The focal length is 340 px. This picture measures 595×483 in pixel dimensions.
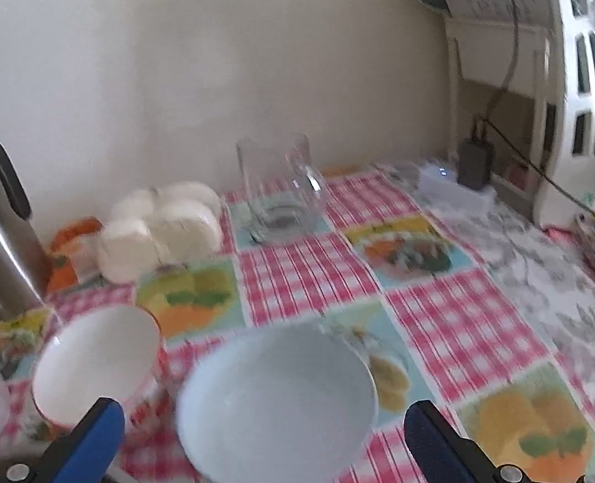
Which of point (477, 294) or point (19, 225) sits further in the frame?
point (19, 225)

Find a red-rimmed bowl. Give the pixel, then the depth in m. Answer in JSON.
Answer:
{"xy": [96, 365], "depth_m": 0.232}

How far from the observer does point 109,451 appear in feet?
0.24

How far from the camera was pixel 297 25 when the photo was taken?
1.533ft

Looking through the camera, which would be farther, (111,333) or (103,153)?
(103,153)

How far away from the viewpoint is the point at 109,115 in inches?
17.62

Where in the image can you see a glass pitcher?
(283, 195)

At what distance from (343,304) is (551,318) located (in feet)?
0.72

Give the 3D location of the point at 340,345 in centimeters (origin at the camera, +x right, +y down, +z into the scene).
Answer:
(2.7, 6.4, 20.2)

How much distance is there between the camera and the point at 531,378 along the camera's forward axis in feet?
0.70

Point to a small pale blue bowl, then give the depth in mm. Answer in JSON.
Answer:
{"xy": [277, 409], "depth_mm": 195}

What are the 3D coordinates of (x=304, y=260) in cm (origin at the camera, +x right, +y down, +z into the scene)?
(0.8, 2.0, 36.2)

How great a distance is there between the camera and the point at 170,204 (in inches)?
14.23

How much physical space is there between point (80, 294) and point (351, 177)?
0.43m

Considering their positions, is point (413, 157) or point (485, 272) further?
point (413, 157)

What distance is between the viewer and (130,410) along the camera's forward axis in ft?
0.54

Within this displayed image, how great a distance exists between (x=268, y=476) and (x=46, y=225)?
56.9 cm

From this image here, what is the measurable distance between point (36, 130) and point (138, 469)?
0.52m

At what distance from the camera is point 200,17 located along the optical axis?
421 mm

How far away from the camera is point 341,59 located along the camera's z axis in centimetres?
51.4
